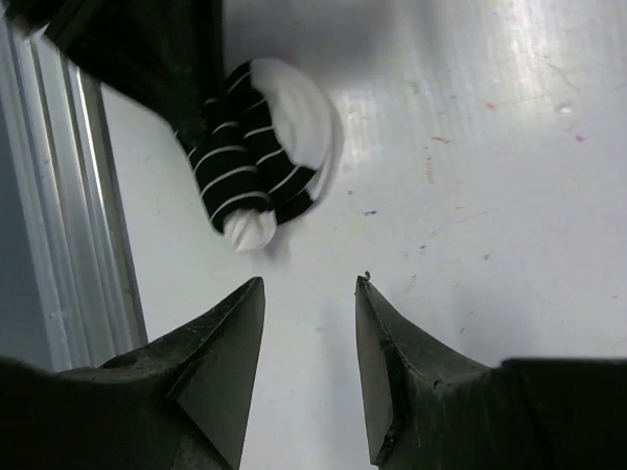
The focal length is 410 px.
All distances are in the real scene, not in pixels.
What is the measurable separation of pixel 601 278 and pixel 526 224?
0.04m

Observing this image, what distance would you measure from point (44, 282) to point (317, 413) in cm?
24.6

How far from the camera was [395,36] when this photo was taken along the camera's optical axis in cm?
20.9

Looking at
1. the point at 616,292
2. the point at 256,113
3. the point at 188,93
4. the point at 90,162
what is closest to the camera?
the point at 616,292

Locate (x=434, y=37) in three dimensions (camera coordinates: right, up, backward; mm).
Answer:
(60, 98, -202)

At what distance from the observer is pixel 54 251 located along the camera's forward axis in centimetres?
32.7

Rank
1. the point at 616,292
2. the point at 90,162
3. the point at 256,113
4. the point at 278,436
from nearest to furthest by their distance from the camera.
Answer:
1. the point at 616,292
2. the point at 256,113
3. the point at 278,436
4. the point at 90,162

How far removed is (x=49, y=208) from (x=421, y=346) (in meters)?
0.34

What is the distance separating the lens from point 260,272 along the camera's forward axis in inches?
10.01

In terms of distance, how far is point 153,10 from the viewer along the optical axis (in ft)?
0.58

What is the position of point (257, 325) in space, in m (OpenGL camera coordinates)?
(-0.019, -0.031, -0.141)

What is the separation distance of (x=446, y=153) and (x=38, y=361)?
0.36 m

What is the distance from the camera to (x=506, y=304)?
0.20m

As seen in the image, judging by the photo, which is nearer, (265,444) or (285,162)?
(285,162)

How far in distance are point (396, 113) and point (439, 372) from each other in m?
0.17

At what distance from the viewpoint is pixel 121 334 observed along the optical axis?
1.003 ft

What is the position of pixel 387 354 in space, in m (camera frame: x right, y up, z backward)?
(0.015, -0.024, -0.082)

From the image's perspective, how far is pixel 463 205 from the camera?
0.20 meters

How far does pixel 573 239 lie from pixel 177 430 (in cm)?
18.6

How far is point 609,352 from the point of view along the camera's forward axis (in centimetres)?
18.1

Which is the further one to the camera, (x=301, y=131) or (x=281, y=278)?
(x=281, y=278)

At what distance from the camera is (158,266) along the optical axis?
288 mm
